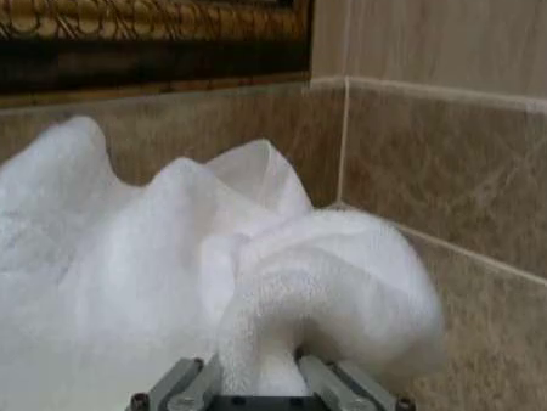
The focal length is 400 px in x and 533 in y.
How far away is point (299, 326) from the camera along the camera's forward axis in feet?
0.513

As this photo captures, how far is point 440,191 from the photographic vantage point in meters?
0.404

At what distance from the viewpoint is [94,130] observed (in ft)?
0.753

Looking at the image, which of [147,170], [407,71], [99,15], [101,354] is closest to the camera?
[101,354]

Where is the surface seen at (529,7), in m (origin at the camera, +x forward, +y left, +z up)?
(0.356, -0.214, 0.124)

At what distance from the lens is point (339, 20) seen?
453mm

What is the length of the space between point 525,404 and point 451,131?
0.190 metres

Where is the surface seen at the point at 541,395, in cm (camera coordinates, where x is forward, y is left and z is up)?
(34.7, -22.2, -11.9)

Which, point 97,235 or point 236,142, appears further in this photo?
point 236,142

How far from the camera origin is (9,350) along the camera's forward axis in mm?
177

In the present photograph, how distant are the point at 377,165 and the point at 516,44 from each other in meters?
0.144

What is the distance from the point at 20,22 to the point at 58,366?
0.454 ft

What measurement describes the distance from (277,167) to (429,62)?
0.670ft

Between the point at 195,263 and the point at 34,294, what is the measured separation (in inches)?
3.25

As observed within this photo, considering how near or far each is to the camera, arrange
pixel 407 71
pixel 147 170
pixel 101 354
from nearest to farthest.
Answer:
pixel 101 354, pixel 147 170, pixel 407 71

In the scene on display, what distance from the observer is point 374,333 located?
16.5 centimetres

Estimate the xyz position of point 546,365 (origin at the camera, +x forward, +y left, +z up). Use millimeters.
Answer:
(346, -225, -100)

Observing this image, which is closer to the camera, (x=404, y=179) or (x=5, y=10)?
(x=5, y=10)

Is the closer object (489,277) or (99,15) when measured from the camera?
(99,15)

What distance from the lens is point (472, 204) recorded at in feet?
1.267

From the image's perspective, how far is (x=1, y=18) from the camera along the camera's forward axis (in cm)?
19.7

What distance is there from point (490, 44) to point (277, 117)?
0.641ft

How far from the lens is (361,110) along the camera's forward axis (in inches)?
17.68
